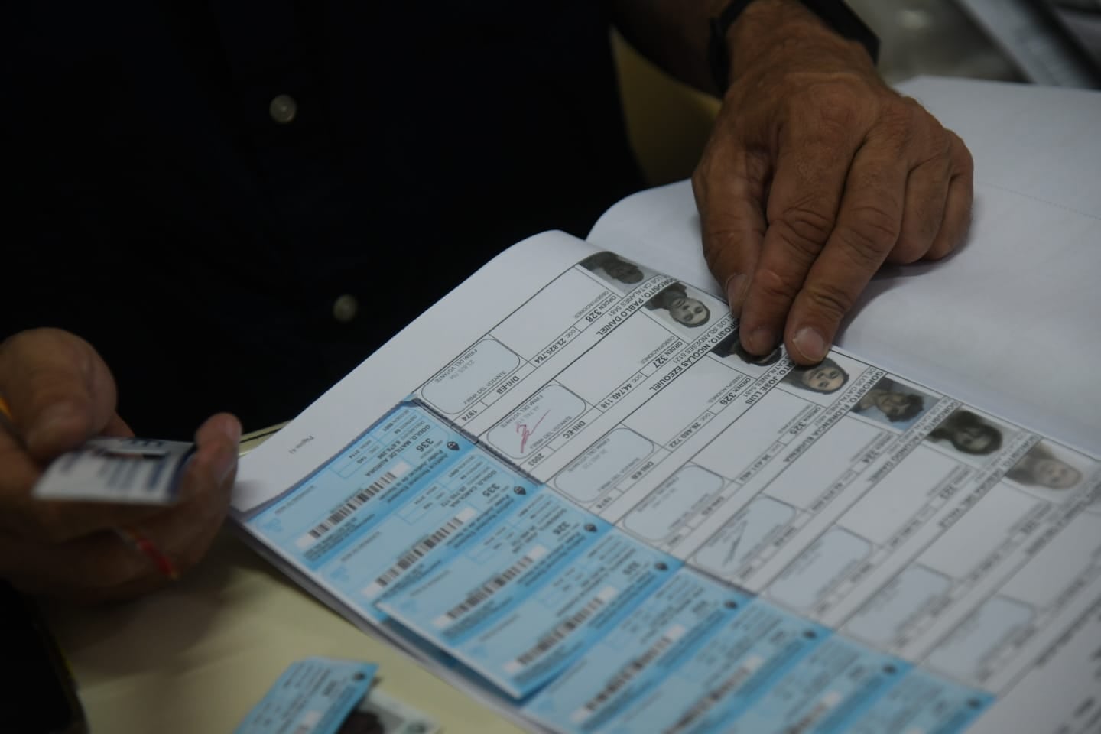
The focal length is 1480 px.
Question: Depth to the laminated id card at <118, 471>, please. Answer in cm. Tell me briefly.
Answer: Looking through the camera, the laminated id card at <118, 471> is about 74.2 cm away.

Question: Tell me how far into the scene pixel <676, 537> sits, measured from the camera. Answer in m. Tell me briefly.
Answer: The range from the camera to pixel <676, 537> is 0.781 m.

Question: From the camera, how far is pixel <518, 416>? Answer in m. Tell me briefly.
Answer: The estimated depth of pixel <518, 416> from the camera is 0.857 m.

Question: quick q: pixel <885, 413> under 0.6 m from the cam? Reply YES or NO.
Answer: NO

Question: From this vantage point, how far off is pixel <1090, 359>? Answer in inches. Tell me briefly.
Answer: From where the picture was taken, pixel <1090, 359> is about 32.8 in away.

